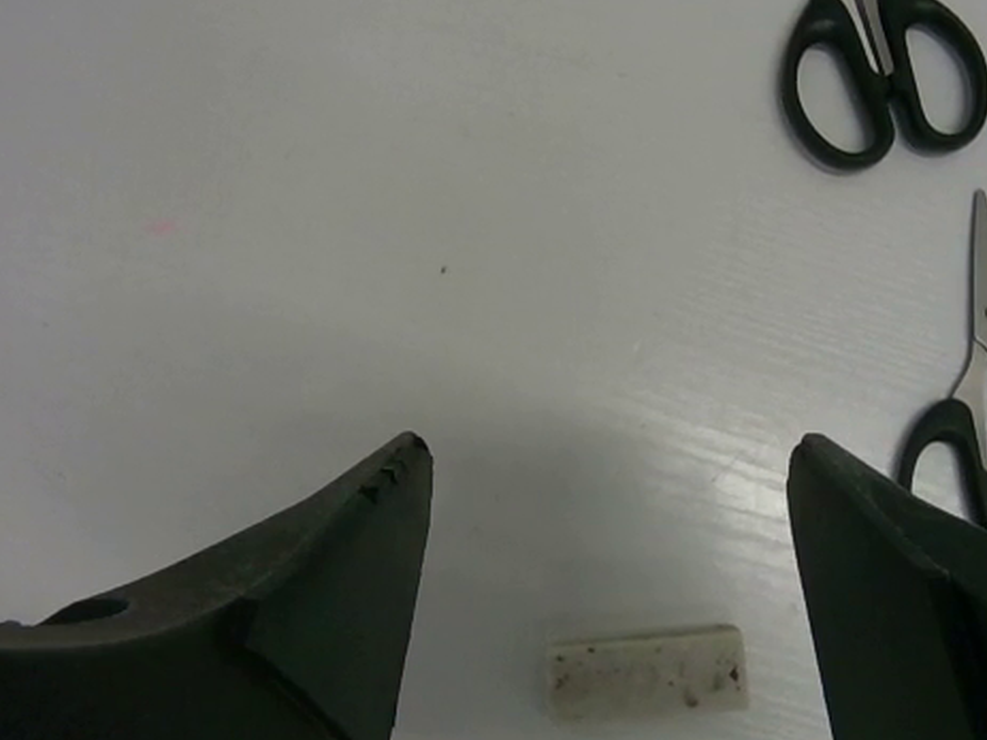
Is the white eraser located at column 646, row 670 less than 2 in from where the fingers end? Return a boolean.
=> False
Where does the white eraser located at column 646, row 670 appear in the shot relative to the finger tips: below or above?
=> Below
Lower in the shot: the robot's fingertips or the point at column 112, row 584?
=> The point at column 112, row 584
